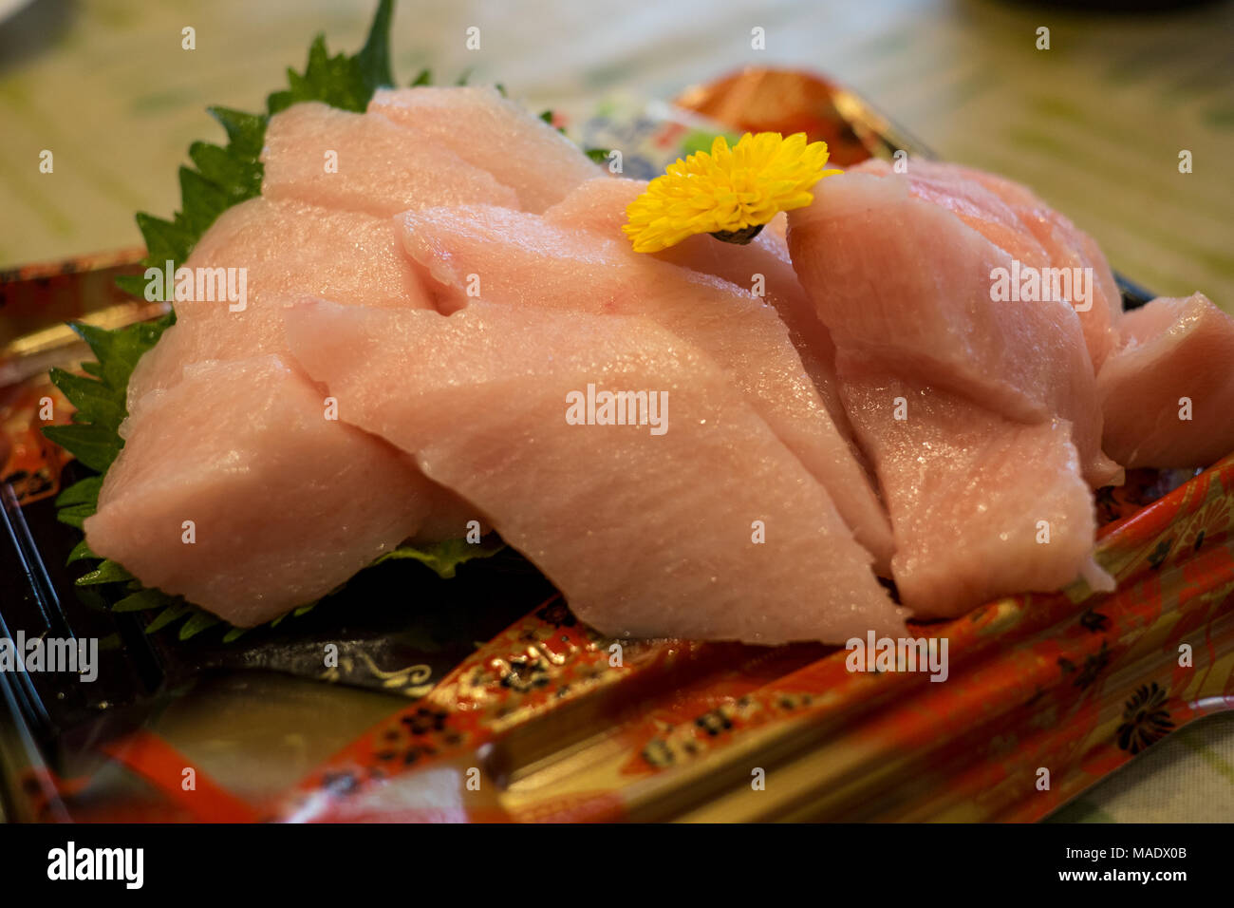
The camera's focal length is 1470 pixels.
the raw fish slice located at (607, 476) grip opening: 3.3 centimetres
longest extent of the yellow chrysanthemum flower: 2.7 centimetres
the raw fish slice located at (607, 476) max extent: 8.3 centimetres
